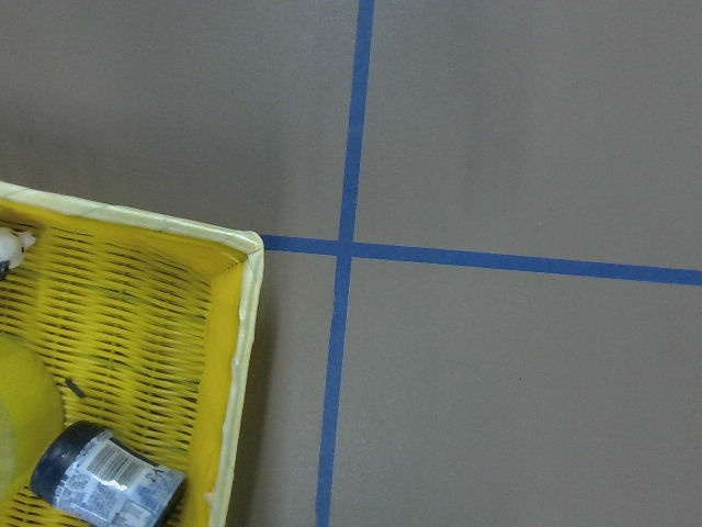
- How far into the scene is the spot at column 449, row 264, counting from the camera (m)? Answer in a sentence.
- Along the camera's viewing axis, the spot at column 449, row 264 is 0.340 meters out.
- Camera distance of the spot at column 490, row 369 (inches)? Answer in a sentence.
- Relative to the camera, the spot at column 490, row 369 sits at a depth of 13.5 inches.
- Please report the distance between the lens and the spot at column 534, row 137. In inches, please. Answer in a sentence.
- The spot at column 534, row 137 has a depth from the camera of 13.3 inches.
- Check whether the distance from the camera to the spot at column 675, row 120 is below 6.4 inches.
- no
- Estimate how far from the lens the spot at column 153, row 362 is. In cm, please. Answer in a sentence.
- The spot at column 153, row 362 appears at a camera distance of 33.0 centimeters.
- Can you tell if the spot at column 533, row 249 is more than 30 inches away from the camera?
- no
